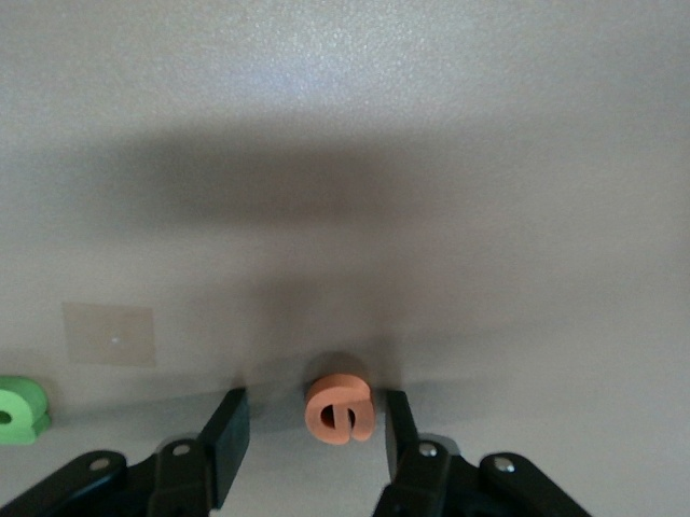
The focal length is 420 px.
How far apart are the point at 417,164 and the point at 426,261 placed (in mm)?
31

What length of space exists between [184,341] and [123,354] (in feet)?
0.07

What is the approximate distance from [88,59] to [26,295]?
3.08 inches

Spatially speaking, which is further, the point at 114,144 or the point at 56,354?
the point at 56,354

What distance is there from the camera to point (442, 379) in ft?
0.50

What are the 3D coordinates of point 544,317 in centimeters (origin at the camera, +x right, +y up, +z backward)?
(6.9, -2.0, -14.4)

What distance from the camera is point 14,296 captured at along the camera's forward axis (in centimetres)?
13.6

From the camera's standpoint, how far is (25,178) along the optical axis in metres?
0.12

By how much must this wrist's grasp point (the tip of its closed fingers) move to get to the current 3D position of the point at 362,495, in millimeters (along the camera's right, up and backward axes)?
(17, -36, -4)

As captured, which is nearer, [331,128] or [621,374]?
[331,128]

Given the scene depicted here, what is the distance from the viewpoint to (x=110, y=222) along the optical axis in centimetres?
12.9

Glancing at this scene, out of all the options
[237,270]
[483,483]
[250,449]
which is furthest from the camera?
[250,449]

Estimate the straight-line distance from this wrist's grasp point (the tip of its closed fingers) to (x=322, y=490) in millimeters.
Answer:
33

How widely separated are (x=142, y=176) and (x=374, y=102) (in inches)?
2.85

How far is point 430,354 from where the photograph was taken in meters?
0.15

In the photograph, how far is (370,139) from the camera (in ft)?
0.41

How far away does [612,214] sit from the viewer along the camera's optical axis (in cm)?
13.3

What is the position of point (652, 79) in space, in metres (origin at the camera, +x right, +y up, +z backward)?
(0.089, 0.053, -0.120)

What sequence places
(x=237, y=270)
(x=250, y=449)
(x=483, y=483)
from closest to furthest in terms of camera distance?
(x=483, y=483) → (x=237, y=270) → (x=250, y=449)

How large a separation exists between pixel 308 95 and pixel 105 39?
0.06 meters

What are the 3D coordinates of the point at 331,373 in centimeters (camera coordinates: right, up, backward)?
(-0.6, -4.0, -14.9)

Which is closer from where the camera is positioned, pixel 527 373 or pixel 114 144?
pixel 114 144

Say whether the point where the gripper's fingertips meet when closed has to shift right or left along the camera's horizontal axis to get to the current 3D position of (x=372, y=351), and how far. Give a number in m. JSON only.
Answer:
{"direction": "right", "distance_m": 0.019}

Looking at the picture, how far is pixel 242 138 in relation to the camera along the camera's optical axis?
0.12 meters

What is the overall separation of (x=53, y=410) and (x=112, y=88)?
0.381 feet

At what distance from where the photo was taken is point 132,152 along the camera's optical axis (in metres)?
0.12

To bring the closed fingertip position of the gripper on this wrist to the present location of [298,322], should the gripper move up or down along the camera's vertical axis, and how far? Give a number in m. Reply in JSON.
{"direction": "up", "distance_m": 0.039}
